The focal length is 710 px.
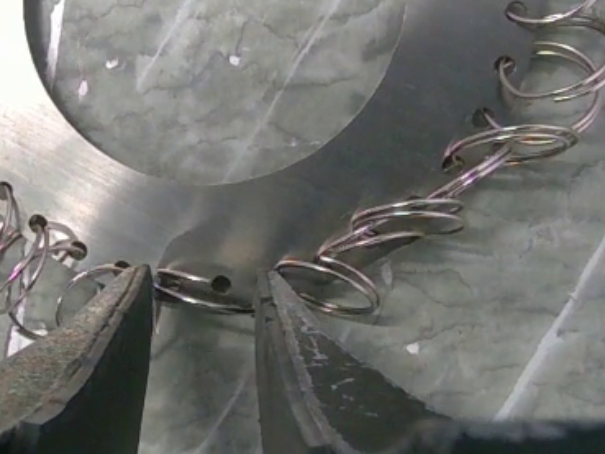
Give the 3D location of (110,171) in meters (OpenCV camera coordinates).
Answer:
(-0.044, -0.013, 0.160)

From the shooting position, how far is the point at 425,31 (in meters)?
0.15

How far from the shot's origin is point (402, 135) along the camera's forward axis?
15.5 cm

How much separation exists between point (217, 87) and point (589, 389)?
0.343 ft

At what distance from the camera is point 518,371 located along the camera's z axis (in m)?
0.16

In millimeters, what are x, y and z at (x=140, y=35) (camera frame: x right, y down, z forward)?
(-38, -44, 159)

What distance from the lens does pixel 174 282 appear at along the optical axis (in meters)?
0.16

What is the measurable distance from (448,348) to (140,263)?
0.235 ft

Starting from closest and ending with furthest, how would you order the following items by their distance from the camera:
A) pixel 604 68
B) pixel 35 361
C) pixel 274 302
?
pixel 35 361
pixel 274 302
pixel 604 68

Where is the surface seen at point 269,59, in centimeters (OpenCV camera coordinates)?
(-0.8, -3.8, 15.8)

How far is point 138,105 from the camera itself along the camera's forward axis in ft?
0.53

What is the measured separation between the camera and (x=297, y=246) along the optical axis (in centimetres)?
15.8

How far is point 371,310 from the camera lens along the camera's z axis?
0.527 feet

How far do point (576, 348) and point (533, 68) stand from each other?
0.06 meters

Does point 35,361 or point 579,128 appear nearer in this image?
point 35,361

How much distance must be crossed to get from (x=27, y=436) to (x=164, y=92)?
4.30 inches

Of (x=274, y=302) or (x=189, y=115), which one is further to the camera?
(x=189, y=115)

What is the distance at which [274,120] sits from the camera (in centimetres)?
15.9

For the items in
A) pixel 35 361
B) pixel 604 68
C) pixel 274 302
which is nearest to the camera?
pixel 35 361

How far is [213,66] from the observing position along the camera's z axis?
6.26 inches

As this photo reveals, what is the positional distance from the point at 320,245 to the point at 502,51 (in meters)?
0.06

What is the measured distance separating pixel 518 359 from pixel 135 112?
102mm
